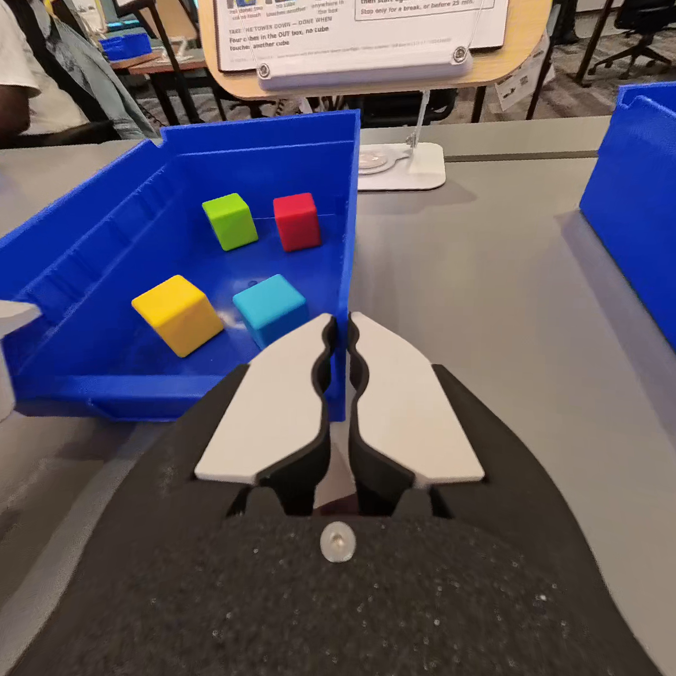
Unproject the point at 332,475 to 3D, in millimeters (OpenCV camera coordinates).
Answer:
(-3, 80, 170)

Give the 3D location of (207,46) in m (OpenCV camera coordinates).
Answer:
(-0.140, -0.312, 0.318)

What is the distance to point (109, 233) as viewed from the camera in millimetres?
242

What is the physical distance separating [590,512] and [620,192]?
0.27 m

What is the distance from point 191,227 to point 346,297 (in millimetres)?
293

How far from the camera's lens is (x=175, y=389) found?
15.2cm

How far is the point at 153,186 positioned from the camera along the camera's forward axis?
289 mm

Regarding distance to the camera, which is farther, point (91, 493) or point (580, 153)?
point (580, 153)

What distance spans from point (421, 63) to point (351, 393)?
31.0 centimetres

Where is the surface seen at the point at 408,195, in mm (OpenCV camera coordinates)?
(92, -186, 382)

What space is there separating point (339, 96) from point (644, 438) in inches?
93.18

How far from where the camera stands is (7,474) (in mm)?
192

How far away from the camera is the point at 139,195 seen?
0.894 feet

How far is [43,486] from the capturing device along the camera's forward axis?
0.18 metres

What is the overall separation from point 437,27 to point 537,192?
20.4 cm

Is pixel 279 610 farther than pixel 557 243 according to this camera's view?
No

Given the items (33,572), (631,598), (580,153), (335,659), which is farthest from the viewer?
(580,153)

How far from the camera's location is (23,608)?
5.74 inches

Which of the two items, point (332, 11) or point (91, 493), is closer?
point (91, 493)

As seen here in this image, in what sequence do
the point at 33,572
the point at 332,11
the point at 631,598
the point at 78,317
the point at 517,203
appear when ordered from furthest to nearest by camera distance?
1. the point at 517,203
2. the point at 332,11
3. the point at 78,317
4. the point at 33,572
5. the point at 631,598

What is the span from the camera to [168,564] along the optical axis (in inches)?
1.83

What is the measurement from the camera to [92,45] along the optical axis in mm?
974

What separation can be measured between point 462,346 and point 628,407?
10.1 centimetres
